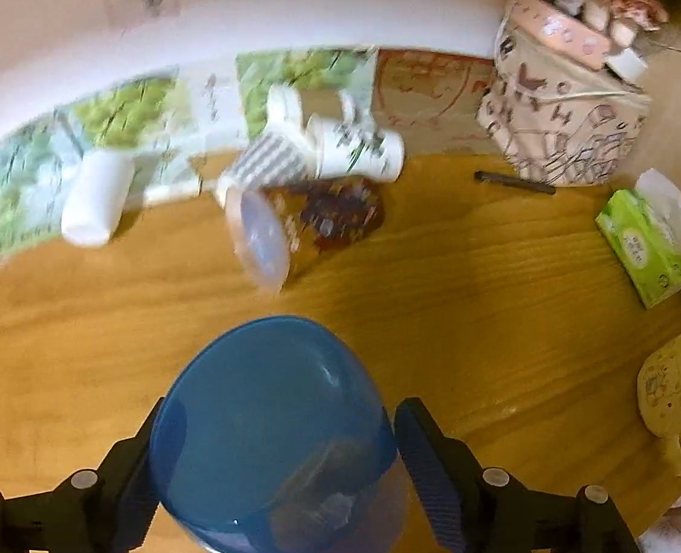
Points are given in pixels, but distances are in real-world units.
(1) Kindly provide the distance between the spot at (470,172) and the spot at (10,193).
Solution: Approximately 59.6 centimetres.
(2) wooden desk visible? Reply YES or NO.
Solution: YES.
